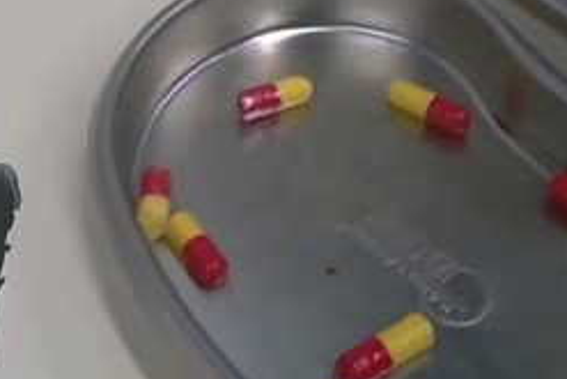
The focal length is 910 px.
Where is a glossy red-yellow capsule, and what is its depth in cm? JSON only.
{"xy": [205, 260], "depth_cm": 19.9}
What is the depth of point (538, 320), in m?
0.193
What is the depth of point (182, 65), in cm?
23.9
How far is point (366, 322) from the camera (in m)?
0.194
